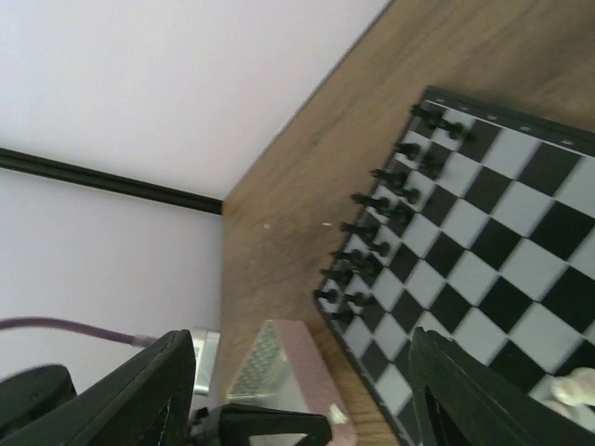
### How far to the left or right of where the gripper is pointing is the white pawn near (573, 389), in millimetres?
My estimate is 139 millimetres to the right.

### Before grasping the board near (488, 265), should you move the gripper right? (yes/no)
Yes

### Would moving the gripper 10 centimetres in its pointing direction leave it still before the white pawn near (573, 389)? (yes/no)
No

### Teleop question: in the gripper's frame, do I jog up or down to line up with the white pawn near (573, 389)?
It's down in the gripper's frame.

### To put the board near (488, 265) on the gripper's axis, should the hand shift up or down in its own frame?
You'd move down.

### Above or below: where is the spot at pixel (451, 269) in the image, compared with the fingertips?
In the image, the spot at pixel (451, 269) is above the fingertips.

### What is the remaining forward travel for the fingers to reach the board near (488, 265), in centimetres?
16.5 centimetres or so.

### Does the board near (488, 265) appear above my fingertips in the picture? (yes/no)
Yes.

